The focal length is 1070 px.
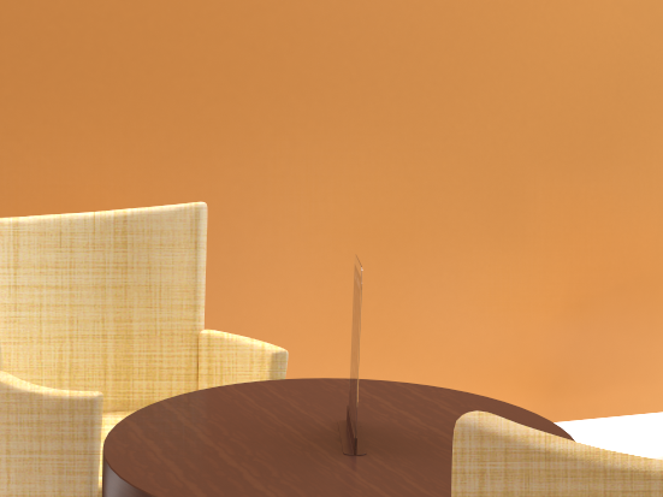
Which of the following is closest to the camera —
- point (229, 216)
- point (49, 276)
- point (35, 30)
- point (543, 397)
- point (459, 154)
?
point (49, 276)

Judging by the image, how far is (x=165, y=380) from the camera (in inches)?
115

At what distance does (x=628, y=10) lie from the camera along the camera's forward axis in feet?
13.1

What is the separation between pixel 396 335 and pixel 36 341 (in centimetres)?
148

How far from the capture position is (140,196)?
345 cm

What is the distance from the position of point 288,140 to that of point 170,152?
1.31ft

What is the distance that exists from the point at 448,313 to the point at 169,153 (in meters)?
1.18

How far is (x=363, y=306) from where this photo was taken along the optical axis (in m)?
3.78

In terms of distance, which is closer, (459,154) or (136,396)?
(136,396)

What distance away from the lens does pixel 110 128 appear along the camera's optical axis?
3384 mm

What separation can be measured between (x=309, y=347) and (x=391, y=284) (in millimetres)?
368

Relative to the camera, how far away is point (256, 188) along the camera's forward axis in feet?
11.7

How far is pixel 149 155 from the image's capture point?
3.44 meters

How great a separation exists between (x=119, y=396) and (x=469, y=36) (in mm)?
1797

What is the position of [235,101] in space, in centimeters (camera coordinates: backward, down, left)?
(-351, -48, 31)

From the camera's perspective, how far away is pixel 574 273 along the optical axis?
13.4 feet

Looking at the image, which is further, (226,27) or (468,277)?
(468,277)

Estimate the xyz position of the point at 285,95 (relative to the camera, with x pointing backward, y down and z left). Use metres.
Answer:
(-3.57, -0.51, 0.15)

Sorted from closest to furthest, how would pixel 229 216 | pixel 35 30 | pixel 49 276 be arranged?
1. pixel 49 276
2. pixel 35 30
3. pixel 229 216

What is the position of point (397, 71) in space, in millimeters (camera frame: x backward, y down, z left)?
(-3698, -616, -231)

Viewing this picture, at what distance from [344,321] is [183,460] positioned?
1.93 metres

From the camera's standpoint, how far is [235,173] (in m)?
3.55
